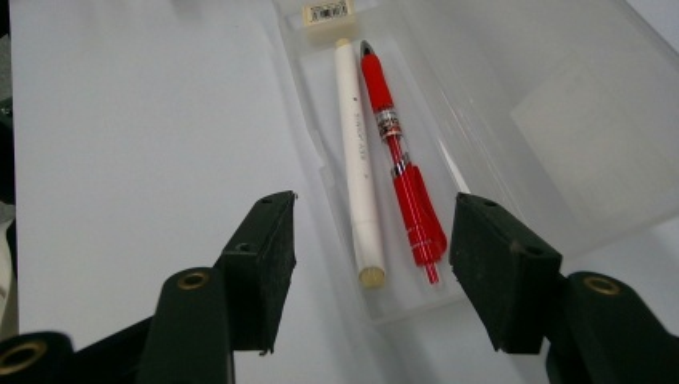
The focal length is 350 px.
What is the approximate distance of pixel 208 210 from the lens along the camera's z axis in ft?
0.608

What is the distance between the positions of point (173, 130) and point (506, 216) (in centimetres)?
19.5

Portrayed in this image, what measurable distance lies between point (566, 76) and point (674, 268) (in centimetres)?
10.0

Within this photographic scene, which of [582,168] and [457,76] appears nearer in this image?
[582,168]

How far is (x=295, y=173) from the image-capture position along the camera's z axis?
188 millimetres

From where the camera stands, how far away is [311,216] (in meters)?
0.177

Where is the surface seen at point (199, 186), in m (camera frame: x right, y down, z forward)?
(-0.077, -0.003, 0.192)

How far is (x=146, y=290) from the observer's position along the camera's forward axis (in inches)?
6.72

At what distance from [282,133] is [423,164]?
0.081 meters

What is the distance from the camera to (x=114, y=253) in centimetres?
18.1

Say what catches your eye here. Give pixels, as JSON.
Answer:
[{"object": "clear pencil case", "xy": [551, 104]}]

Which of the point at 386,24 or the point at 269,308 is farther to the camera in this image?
the point at 386,24

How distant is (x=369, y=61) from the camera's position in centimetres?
20.0

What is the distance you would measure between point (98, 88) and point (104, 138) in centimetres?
4.4

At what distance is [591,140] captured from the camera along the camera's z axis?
11.7 cm

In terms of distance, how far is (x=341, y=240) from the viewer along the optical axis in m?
0.170

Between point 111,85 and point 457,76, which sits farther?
point 111,85

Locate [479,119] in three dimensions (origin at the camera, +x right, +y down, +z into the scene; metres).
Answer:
(0.077, -0.040, 0.189)
